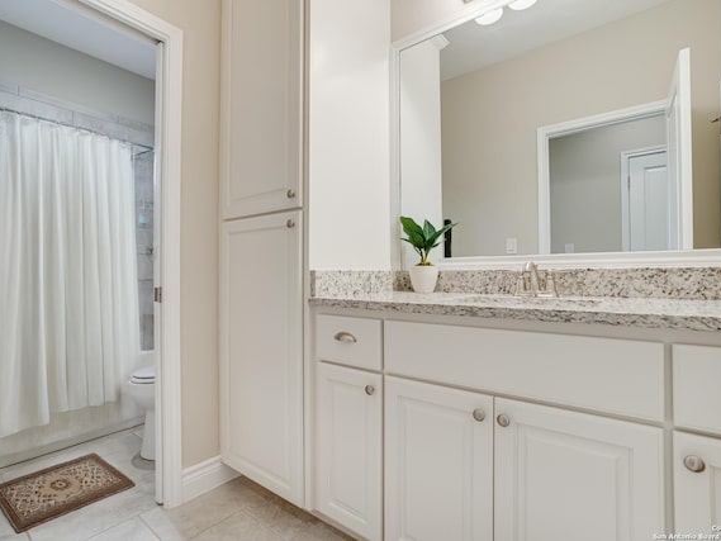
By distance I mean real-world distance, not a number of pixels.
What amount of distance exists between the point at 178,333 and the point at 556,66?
71.9 inches

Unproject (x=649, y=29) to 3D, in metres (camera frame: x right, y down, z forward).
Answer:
(0.94, -0.79, 1.24)

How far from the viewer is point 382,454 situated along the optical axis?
1173 millimetres

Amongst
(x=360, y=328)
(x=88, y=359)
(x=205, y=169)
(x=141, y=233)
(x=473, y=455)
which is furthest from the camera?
(x=141, y=233)

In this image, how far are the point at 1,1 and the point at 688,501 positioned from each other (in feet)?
11.3

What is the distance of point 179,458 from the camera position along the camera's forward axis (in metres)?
1.59

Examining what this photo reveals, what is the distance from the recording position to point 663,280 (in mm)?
1168

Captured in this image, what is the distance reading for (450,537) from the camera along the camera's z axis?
1.03 m

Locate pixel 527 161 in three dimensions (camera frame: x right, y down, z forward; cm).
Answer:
(67, -43, 152)

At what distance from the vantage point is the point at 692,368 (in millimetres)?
731

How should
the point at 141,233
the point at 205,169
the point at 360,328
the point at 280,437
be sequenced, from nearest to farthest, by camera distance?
the point at 360,328, the point at 280,437, the point at 205,169, the point at 141,233

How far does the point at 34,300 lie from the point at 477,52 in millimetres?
2576

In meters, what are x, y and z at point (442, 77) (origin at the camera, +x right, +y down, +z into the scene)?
(0.37, -0.86, 1.71)

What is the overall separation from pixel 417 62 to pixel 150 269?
2.34 meters

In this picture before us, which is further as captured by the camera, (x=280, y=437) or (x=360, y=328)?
(x=280, y=437)

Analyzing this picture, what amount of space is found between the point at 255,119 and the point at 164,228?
1.91 feet

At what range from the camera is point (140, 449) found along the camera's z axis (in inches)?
82.8

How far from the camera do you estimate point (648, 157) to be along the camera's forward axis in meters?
1.25

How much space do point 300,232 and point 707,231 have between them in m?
1.27

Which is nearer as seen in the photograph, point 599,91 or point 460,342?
point 460,342

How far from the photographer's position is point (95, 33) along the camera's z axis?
2307 millimetres

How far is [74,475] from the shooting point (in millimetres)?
1798

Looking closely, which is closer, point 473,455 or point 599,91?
point 473,455
